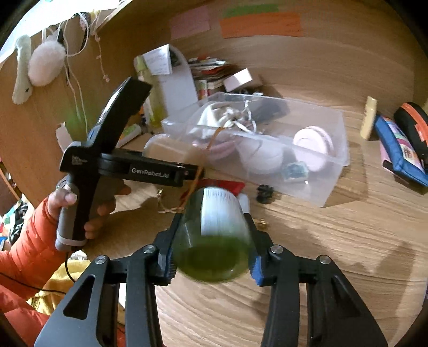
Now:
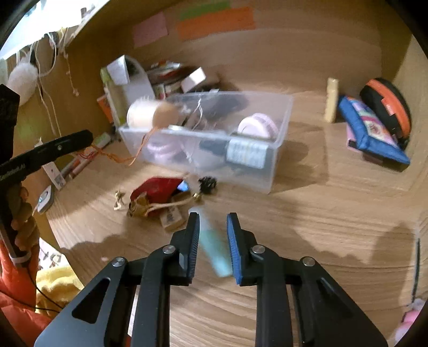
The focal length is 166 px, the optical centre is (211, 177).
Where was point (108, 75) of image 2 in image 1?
[144, 63]
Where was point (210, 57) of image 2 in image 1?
[253, 58]
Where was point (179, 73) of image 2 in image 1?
[223, 70]
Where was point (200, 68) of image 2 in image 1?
[246, 69]
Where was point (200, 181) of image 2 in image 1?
[258, 189]
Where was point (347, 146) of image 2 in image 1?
[382, 165]
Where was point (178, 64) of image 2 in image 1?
[223, 62]
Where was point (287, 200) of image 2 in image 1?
[337, 215]
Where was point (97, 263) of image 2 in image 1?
hidden
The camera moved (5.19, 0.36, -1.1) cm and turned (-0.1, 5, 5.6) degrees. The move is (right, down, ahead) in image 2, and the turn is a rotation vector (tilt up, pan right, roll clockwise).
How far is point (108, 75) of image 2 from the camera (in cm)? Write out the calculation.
Same point in image 1: (144, 63)
Lens distortion: too large to triangulate
Depth ≈ 31.9 cm
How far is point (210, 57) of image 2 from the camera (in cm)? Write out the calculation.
Same point in image 1: (253, 58)
Lens distortion: too large to triangulate
Depth ≈ 34.4 cm
